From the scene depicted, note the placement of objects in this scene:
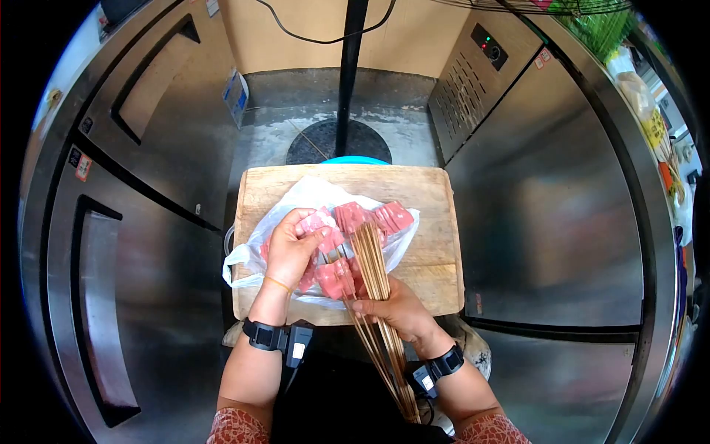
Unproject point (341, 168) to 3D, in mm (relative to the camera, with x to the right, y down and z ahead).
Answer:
(-51, -129, 486)

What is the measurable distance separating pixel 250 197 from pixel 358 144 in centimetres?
57.1

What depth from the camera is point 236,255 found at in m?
0.369

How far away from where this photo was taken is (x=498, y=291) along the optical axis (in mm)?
549

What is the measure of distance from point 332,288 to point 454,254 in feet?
0.926

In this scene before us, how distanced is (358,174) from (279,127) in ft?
2.113

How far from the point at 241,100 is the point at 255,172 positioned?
43.5 cm

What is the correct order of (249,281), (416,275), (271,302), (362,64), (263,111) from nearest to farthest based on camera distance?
1. (271,302)
2. (249,281)
3. (416,275)
4. (362,64)
5. (263,111)

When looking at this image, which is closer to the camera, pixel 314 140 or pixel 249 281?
pixel 249 281

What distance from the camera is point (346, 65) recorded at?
0.405 meters

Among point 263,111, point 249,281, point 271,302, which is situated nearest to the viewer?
point 271,302

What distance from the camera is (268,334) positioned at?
250mm

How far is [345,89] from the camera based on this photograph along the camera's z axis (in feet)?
1.588

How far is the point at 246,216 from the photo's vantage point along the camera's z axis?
1.427 ft

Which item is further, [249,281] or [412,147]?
[412,147]

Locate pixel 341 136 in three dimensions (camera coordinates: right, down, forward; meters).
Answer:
(-0.073, -0.300, 0.704)

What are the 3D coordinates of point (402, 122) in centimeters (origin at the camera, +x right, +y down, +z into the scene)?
(18.5, -50.6, 100.8)

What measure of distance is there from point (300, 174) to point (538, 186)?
2.093ft

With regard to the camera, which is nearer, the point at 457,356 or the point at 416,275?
the point at 457,356

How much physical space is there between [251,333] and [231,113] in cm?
69.6

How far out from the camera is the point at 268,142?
87.1 centimetres

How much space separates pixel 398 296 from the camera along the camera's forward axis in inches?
12.28

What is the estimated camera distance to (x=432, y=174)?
0.514 meters
